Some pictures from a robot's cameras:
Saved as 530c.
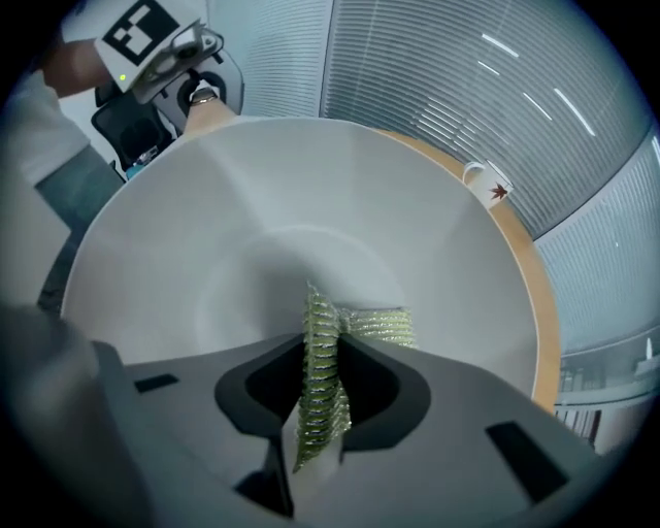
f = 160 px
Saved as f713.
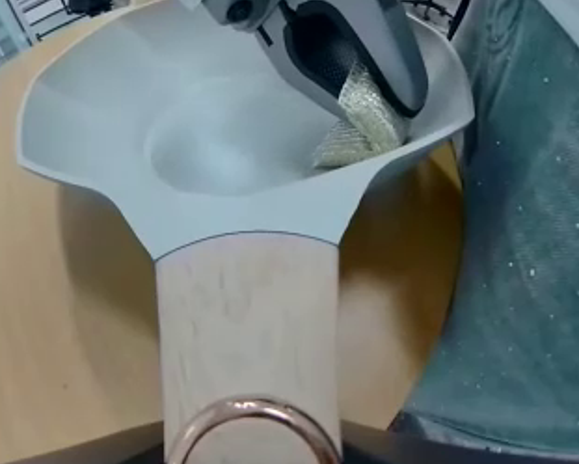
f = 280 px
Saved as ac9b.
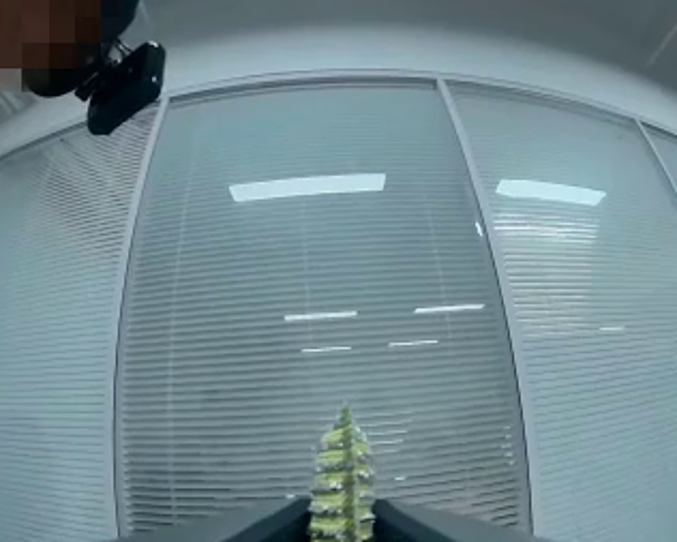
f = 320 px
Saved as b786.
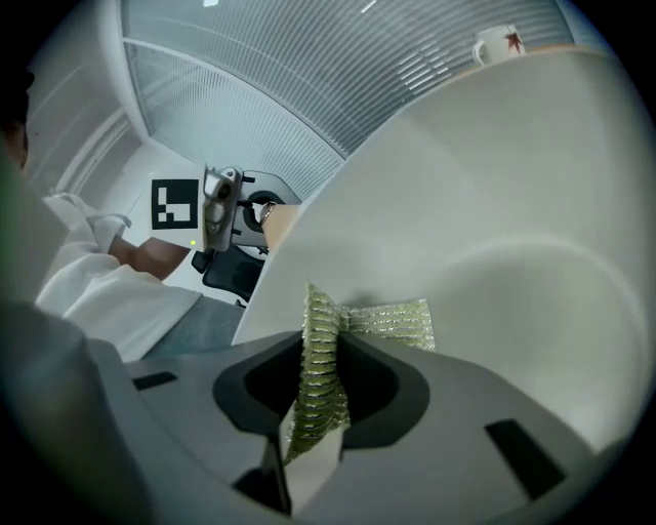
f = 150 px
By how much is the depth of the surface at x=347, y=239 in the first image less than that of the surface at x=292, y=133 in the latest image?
52.0 centimeters
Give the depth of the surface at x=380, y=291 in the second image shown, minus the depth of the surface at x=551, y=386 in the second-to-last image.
-56.2 centimeters
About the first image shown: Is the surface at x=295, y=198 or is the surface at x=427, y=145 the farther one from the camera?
the surface at x=427, y=145
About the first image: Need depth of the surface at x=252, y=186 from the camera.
12.7 centimeters
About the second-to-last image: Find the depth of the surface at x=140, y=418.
71.5 centimeters
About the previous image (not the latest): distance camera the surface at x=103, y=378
75.3 centimeters
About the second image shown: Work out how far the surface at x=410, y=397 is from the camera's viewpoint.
13.7 centimeters
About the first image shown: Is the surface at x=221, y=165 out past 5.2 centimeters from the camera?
yes
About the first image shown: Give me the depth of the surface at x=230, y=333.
11.4 centimeters
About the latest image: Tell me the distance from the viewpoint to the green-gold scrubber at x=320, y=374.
6.8 centimeters
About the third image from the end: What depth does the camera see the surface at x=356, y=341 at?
15.2 centimeters
